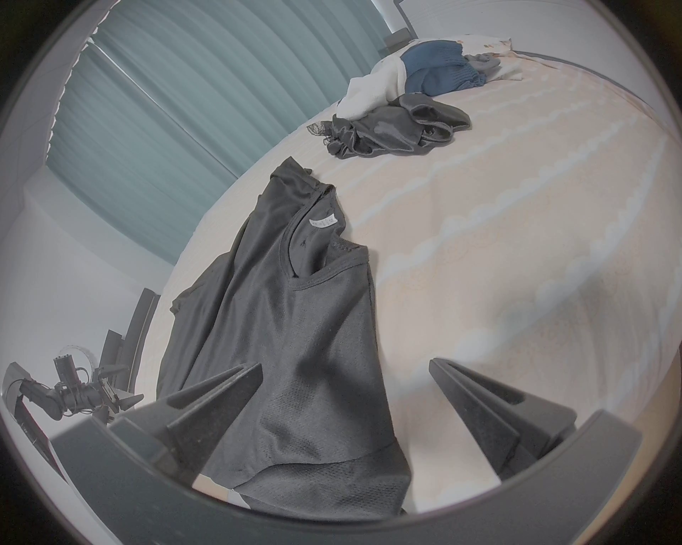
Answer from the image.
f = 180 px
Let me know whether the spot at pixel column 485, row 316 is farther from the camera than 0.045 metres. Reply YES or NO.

YES

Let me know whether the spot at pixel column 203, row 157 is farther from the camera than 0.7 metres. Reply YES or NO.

YES

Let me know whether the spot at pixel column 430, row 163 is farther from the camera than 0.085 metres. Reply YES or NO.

YES

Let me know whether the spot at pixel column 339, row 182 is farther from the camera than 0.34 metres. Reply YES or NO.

NO

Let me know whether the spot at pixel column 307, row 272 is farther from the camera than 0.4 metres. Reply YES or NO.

NO

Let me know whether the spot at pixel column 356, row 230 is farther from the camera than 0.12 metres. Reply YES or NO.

YES

